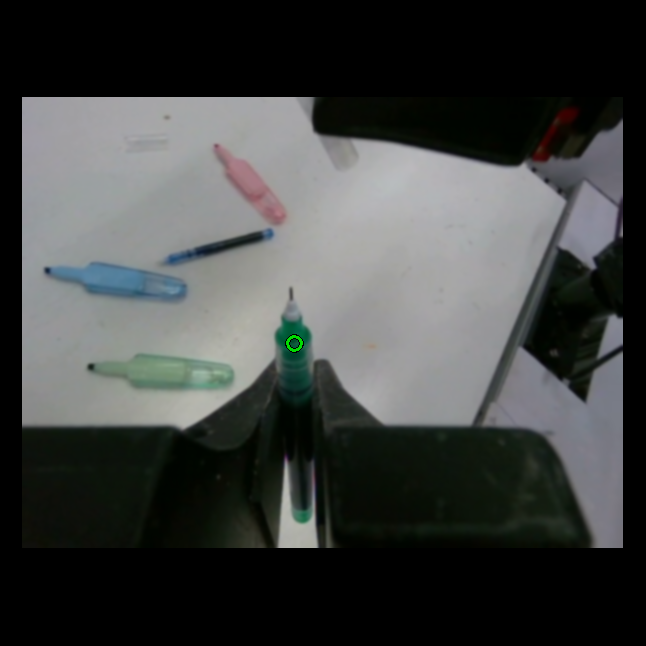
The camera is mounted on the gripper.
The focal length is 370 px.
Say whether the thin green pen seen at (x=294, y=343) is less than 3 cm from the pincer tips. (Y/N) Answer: N
